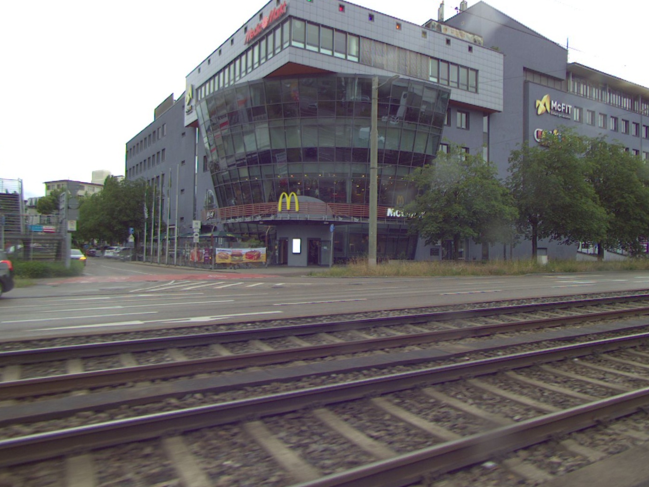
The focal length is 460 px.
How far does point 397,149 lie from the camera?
40.6 m

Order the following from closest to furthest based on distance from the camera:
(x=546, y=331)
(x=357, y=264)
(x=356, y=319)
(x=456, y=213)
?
(x=546, y=331)
(x=356, y=319)
(x=357, y=264)
(x=456, y=213)

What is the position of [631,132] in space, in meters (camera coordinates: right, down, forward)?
(41.60, -14.43, 63.44)

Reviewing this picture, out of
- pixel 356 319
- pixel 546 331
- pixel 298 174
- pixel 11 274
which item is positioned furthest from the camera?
pixel 298 174

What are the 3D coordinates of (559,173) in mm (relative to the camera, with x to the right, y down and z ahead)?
(16518, -4754, 32902)

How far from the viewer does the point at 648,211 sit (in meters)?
36.6

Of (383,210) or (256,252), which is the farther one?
(383,210)

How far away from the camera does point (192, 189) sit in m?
55.5

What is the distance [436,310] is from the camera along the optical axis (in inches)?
368

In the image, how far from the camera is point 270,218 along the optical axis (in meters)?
39.5

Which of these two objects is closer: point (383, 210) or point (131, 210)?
point (383, 210)

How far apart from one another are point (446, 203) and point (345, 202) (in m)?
9.47

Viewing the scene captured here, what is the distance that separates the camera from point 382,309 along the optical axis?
946 cm

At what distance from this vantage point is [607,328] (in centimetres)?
801

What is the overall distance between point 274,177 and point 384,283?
86.2 ft

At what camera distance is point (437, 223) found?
28.9m

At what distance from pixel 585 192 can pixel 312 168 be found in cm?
2116

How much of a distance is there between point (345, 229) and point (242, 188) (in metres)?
13.9

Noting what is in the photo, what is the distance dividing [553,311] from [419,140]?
33.2 metres

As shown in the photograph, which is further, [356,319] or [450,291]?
[450,291]

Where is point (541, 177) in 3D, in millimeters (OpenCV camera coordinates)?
(15070, -4448, 32449)

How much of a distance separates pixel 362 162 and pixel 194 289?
87.0 ft

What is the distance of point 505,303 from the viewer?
1050 cm
